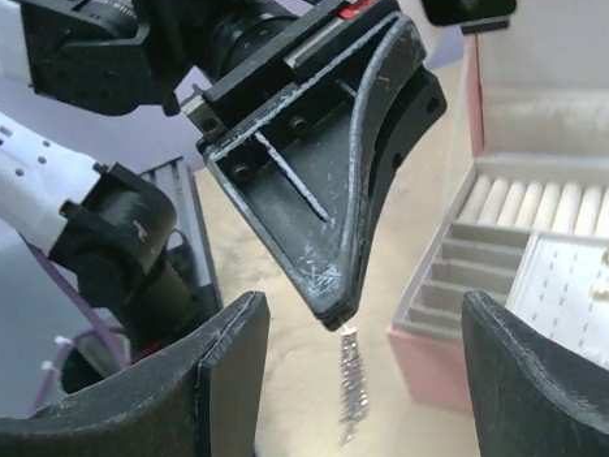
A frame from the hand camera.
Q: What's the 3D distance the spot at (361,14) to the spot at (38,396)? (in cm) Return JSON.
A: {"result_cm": 44.2}
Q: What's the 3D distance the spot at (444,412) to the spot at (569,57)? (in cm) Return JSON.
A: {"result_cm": 25.8}
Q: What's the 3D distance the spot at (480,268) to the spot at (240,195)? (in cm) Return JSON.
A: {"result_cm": 19.6}
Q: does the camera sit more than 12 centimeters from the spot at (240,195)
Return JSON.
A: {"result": true}
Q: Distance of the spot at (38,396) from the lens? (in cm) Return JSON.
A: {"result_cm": 50.8}
